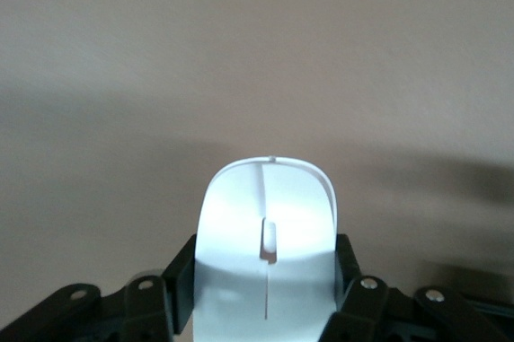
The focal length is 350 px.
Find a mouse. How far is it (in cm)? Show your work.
Position in the image: (264, 278)
Edges: (195, 249), (334, 251)
Apparent size = √((334 - 195)² + (251 - 249)²) = 139 px
Actual size ≈ 5.4 cm
Depth = focal length · actual size / apparent size = 350 · 5.4 / 139 = 13.6 cm
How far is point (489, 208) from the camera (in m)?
0.26
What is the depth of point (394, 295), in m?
0.12
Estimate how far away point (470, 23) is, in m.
0.25
